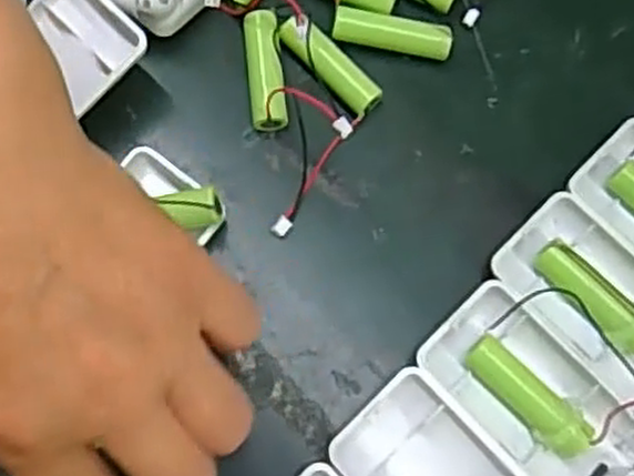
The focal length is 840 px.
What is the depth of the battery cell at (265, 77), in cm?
34.7
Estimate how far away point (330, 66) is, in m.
0.342
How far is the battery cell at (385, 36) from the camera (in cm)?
35.6
